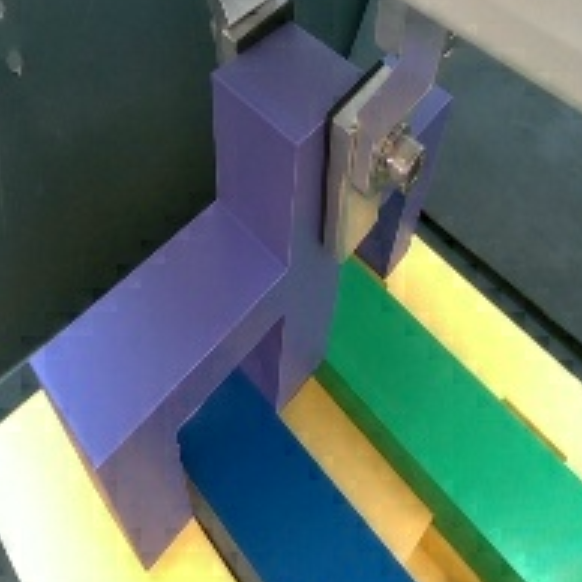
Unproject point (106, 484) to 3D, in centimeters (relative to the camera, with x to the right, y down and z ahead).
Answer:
(-4.4, 3.4, 10.9)

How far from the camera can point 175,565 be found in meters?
0.177

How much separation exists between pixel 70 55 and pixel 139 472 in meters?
0.192

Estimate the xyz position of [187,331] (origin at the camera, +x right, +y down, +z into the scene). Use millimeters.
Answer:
(-26, 8, 119)

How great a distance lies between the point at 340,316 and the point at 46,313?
17.9 cm

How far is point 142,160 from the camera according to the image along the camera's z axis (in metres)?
0.292

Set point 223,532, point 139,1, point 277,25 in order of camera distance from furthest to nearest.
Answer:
point 139,1 > point 223,532 > point 277,25

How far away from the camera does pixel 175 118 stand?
29.9 centimetres

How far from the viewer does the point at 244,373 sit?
0.627ft

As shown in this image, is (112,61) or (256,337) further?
(112,61)

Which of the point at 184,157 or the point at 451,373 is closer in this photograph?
the point at 451,373

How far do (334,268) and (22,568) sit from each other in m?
0.142

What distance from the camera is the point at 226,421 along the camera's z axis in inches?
6.97

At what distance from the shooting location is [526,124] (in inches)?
12.75

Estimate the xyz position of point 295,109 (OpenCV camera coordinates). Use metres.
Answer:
(0.001, -0.032, 0.111)

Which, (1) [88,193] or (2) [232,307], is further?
(1) [88,193]

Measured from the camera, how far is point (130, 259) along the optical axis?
30.7 centimetres

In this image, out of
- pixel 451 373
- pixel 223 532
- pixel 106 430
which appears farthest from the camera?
pixel 451 373

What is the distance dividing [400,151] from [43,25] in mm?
204

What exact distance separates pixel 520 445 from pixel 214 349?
0.446ft

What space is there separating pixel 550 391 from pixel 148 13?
0.263m

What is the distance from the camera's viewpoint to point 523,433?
191 millimetres

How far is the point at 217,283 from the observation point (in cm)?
12.6
